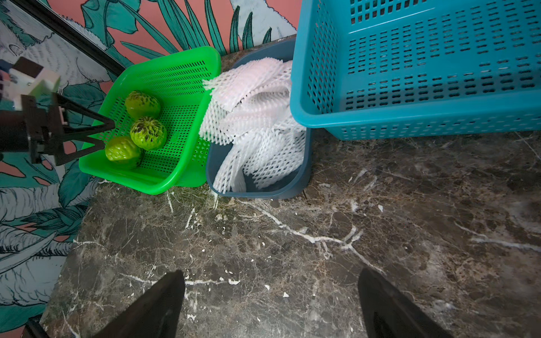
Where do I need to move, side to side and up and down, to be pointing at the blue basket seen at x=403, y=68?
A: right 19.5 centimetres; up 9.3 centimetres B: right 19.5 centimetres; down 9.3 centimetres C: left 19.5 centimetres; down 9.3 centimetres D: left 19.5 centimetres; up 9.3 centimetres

A

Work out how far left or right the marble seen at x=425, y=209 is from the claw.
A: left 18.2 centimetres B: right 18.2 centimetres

B

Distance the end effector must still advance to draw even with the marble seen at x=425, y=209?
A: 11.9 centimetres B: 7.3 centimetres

A

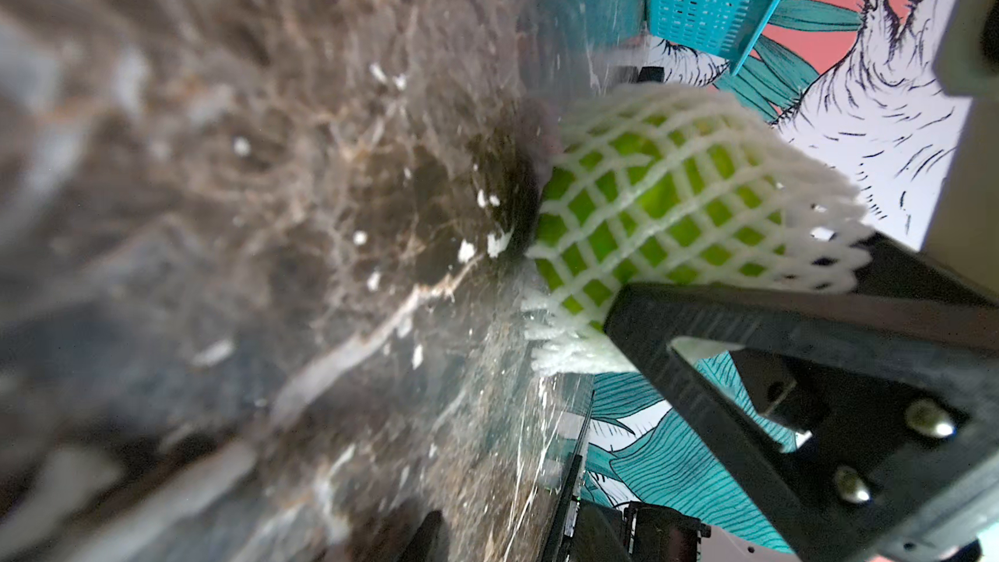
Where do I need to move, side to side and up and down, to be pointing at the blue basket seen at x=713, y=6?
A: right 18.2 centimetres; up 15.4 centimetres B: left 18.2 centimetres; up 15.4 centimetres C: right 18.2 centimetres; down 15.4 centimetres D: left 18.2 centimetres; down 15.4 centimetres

A

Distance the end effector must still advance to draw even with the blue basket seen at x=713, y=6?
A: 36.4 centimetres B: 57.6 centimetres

A

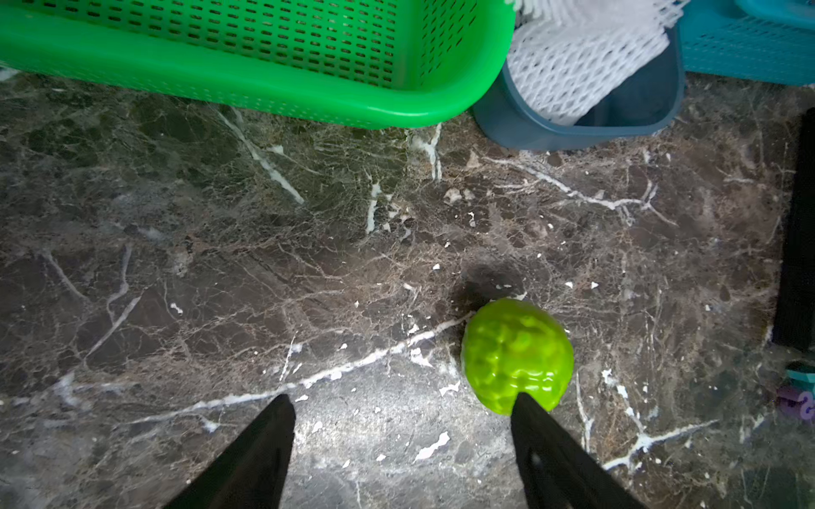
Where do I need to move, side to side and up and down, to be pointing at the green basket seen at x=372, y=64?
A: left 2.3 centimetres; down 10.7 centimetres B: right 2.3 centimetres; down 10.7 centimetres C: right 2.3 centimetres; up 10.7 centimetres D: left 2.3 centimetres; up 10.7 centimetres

D

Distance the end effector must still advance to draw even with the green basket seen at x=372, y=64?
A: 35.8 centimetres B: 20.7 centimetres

B

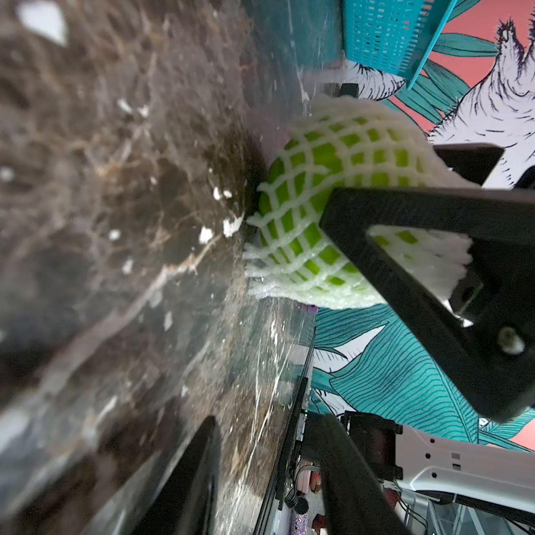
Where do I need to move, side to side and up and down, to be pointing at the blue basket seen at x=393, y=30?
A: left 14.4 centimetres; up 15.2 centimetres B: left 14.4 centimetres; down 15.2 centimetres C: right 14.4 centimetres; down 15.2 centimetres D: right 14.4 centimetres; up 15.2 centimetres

D

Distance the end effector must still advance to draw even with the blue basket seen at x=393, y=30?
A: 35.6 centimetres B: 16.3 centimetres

A

